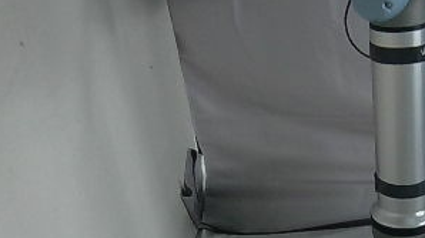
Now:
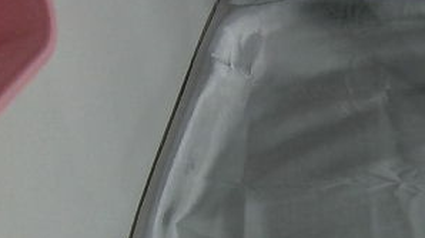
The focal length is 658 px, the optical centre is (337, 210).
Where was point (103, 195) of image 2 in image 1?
out of view
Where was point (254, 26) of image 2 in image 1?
out of view
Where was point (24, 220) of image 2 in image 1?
out of view
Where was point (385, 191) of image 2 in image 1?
out of view
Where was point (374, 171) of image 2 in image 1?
out of view
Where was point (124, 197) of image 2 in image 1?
out of view
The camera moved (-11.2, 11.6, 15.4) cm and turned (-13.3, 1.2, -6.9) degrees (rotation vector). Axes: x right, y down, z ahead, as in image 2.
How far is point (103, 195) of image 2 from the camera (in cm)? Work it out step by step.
Same point in image 1: out of view, so can't triangulate
Depth by eye ≈ 58.0 cm
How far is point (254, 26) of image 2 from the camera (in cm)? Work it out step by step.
Same point in image 1: out of view, so can't triangulate
Depth by eye ≈ 99.2 cm
